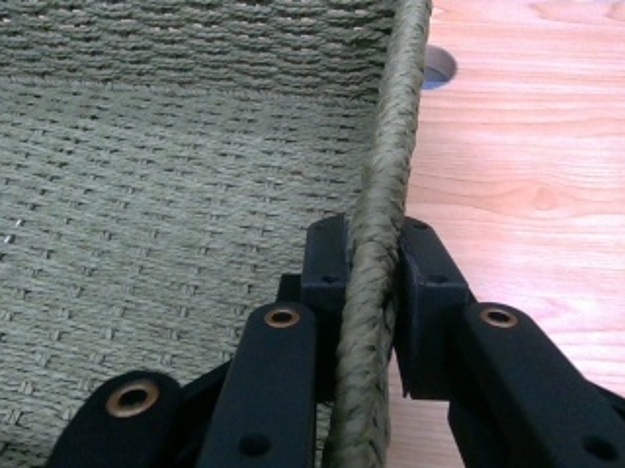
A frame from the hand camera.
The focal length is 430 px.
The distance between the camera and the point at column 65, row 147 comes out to 9.5 inches.
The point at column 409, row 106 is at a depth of 3.7 inches.
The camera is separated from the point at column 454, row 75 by 10.3 inches.
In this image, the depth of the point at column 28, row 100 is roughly 10.5 inches.
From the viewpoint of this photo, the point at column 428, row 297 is 3.0 inches away.
